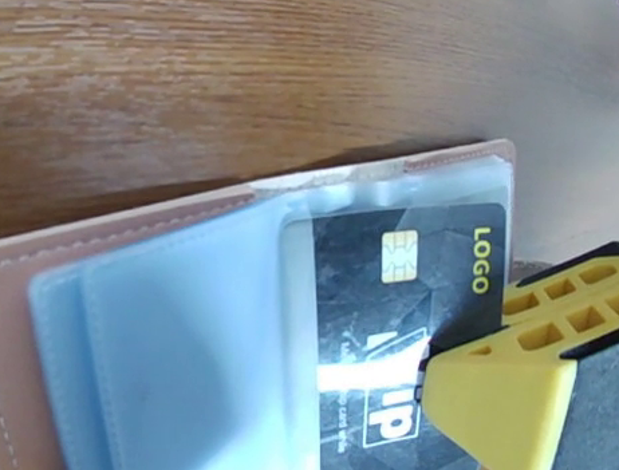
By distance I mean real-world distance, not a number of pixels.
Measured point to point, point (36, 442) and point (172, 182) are 0.05 meters apart.
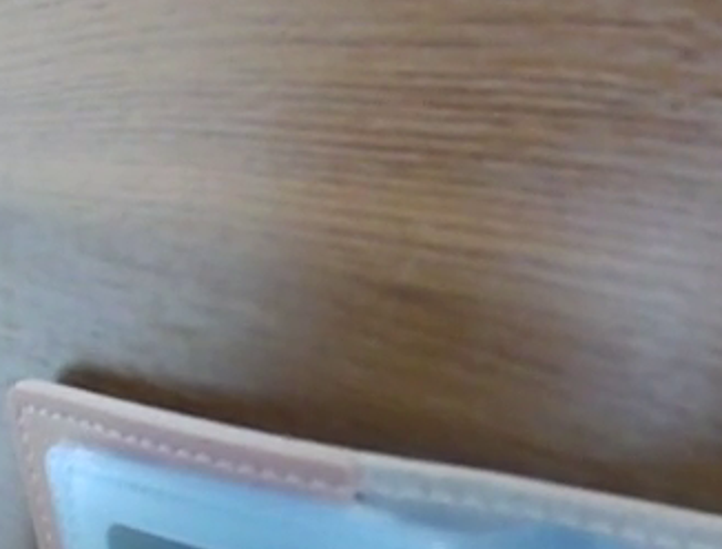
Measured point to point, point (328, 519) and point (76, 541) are 0.04 meters apart.
